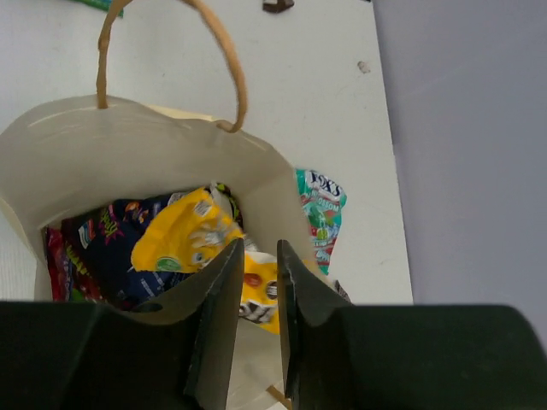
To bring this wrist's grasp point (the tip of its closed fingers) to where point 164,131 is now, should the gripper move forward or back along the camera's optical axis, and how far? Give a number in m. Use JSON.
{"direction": "forward", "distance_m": 0.088}

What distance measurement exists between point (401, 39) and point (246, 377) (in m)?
0.669

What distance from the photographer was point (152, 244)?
0.301m

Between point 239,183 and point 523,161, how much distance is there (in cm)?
41.7

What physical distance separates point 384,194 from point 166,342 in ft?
2.040

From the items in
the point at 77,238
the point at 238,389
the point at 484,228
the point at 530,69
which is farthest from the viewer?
the point at 484,228

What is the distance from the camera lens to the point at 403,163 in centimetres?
65.8

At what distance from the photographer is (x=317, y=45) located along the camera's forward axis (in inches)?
24.18

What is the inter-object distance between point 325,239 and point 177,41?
376 mm

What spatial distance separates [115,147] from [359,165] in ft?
1.511

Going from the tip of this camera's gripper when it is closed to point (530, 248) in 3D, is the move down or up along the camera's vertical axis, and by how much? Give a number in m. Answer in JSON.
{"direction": "down", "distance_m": 0.037}

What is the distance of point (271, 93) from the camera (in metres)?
0.555

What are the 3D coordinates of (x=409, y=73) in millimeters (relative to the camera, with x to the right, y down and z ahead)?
(260, -262, 635)

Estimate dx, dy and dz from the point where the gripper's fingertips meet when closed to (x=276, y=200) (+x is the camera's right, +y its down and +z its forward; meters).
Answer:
(0.008, -0.024, 0.118)

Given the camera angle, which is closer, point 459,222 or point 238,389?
point 238,389

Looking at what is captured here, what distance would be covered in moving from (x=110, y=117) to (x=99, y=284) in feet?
0.657

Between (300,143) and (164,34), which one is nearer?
(164,34)

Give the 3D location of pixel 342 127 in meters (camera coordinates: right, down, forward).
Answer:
(0.126, -0.151, 0.613)

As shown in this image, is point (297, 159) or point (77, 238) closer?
point (77, 238)

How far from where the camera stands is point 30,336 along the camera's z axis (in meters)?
0.033

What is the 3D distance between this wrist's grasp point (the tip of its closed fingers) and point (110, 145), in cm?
16.6

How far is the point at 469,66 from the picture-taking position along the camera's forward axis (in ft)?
1.746

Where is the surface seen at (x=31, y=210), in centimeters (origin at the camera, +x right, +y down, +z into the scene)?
(-20.4, 0.0, 27.9)

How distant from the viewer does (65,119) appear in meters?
0.195

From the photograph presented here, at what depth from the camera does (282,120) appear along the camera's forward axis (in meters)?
0.557

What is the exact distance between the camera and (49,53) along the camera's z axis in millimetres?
415

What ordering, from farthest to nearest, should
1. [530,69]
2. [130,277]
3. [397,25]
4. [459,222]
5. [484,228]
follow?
1. [397,25]
2. [459,222]
3. [484,228]
4. [530,69]
5. [130,277]
